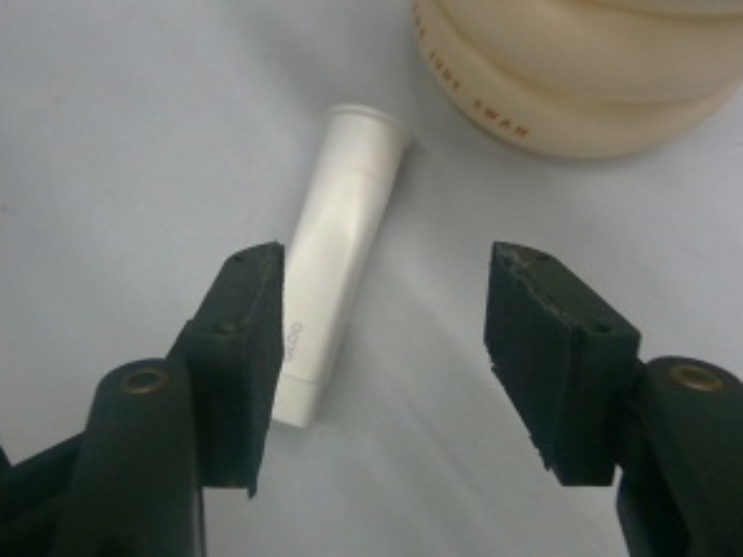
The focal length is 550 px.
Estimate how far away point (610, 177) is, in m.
0.17
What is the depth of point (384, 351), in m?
0.16
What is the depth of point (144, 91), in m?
0.19
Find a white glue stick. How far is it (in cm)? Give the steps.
Position in the image: (368, 139)
Edges: (280, 418), (374, 112)
Apparent size = √((374 - 280)² + (418 - 112)²) = 320 px
Real size ≈ 8.7 cm
Depth = focal length × real size / apparent size = 550 × 8.7 / 320 = 15.0 cm
